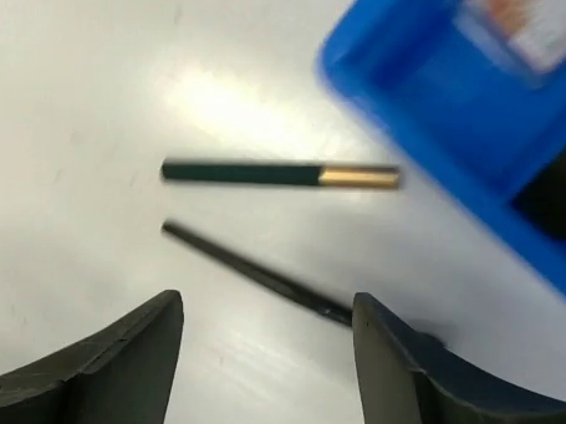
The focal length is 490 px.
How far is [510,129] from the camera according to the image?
24.2 cm

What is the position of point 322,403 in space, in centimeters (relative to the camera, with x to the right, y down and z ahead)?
(2.3, 11.2, 28.0)

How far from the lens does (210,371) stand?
0.294 meters

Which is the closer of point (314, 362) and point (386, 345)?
point (386, 345)

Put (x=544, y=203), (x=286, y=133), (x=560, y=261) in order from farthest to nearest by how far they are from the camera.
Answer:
(x=286, y=133)
(x=544, y=203)
(x=560, y=261)

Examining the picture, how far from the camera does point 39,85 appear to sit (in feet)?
0.994

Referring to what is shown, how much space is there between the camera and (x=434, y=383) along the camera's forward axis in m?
0.077

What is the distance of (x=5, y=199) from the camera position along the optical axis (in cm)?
31.6

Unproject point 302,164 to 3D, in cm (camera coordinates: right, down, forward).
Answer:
(1.1, -2.5, 26.4)

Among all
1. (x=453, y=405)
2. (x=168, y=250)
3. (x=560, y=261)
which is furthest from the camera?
(x=168, y=250)

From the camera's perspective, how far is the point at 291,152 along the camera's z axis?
27.1 cm

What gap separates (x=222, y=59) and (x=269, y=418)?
0.211 m

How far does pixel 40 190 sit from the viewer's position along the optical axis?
1.015 ft

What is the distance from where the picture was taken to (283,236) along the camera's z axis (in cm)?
27.7

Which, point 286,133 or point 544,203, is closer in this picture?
point 544,203

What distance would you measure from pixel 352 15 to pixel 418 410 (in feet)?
0.489

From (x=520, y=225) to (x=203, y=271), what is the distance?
0.587 ft

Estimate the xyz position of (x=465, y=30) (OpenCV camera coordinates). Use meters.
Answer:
(0.090, -0.089, 0.243)

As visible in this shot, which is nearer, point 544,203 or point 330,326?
point 544,203

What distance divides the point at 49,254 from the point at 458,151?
0.834 ft

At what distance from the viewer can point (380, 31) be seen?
0.187 metres

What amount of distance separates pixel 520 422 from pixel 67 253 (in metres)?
0.310

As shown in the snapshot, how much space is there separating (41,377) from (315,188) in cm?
20.2
